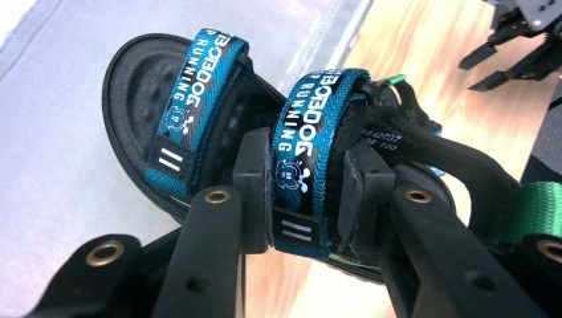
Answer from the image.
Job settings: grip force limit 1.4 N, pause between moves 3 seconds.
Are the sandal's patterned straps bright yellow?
No, the patterned straps are blue and black.

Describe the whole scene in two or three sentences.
A black sandal with blue patterned straps is in the middle of the view, with dark gripper fingers around one of its straps. Beneath and around it are a pale greyish surface and a light wood-look surface. More dark mechanical parts and a green woven band show toward the right side.

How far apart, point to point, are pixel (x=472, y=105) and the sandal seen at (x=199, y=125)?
44.4 centimetres

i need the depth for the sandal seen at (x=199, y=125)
I'd say 11.5 centimetres.

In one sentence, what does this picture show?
It shows a dark gripper at the blue patterned strap of a black sandal, above a pale grey and wood-look surface.

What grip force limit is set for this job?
The grip force limit is 1.4 N.

